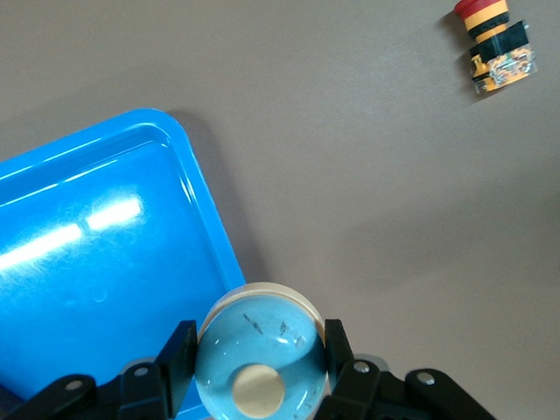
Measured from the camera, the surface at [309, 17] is 29.1 cm away.
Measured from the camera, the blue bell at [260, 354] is 13.4 cm away.
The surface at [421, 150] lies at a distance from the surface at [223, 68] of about 18.9 cm.
